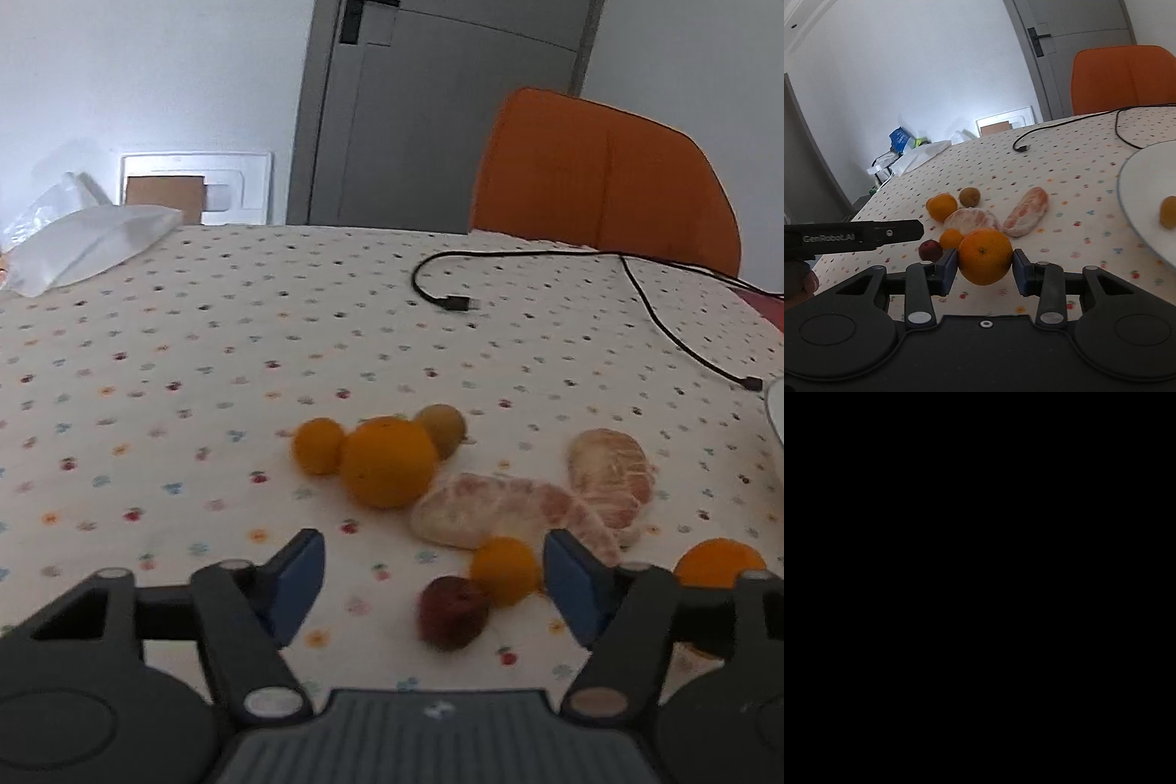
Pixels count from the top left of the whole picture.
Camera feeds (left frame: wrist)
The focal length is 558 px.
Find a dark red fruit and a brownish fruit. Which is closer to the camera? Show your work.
Dark red fruit: at (452, 612), depth ≈ 17.8 cm
Brownish fruit: at (443, 430), depth ≈ 25.2 cm
Compare the depths: 17.8 < 25.2
Answer: dark red fruit
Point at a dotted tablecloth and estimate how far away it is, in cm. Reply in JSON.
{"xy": [146, 388], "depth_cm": 26.0}
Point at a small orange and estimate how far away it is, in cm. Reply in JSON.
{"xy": [505, 571], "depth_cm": 19.3}
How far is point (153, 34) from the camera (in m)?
1.15
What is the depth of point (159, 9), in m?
1.10
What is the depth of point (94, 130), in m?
1.25
